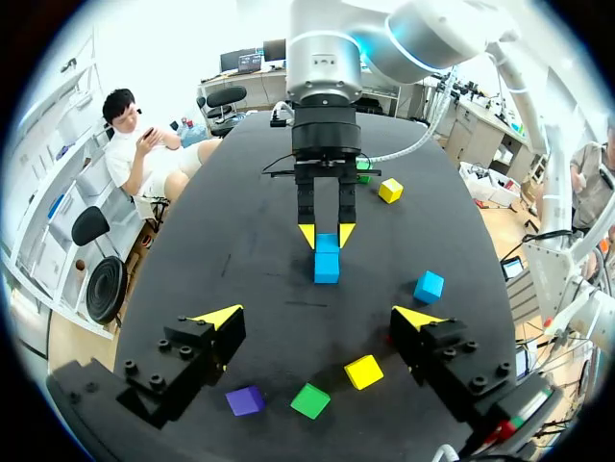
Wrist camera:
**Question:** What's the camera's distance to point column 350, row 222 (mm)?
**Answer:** 253 millimetres.

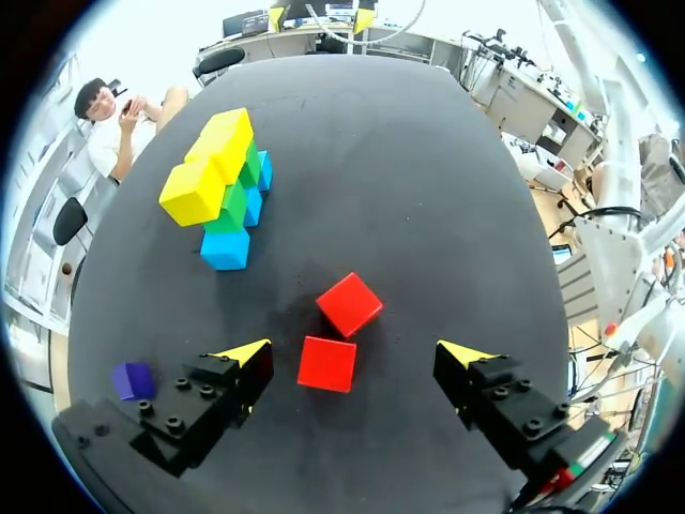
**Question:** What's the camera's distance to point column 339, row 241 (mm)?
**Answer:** 188 millimetres.

